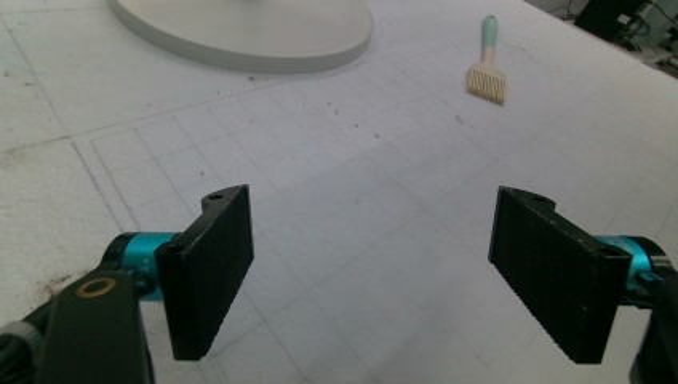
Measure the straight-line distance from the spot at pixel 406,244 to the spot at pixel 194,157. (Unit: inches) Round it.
about 4 in

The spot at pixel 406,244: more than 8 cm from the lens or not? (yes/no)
yes

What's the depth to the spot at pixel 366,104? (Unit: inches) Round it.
about 9 in

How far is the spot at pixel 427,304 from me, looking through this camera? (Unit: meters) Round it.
about 0.15 m

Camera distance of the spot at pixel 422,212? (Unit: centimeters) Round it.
about 18 cm

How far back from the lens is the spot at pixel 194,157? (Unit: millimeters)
about 172 mm

